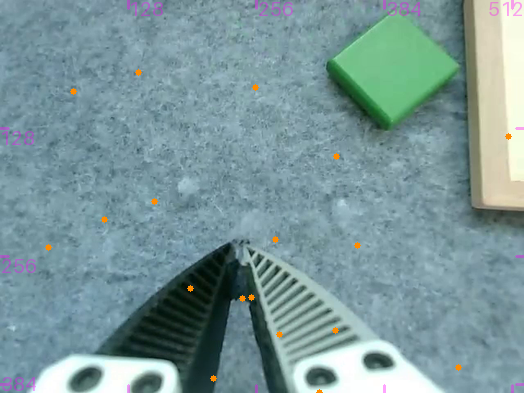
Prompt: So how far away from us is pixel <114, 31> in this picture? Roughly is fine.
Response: Approximately 163 mm

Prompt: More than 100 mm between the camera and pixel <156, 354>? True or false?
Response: False

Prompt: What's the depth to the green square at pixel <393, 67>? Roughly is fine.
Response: Approximately 139 mm

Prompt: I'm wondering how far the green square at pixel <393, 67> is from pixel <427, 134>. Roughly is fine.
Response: Approximately 29 mm

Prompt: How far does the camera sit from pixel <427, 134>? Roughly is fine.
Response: Approximately 143 mm

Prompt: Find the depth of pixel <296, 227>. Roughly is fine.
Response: Approximately 141 mm

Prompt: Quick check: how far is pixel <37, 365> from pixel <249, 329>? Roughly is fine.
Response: Approximately 83 mm

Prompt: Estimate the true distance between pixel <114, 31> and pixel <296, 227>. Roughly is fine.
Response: Approximately 117 mm

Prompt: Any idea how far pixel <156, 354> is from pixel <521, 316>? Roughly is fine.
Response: Approximately 123 mm

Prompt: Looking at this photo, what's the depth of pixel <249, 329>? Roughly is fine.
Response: Approximately 137 mm

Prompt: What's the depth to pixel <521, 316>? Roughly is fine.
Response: Approximately 128 mm

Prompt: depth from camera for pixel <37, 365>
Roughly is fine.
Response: Approximately 141 mm

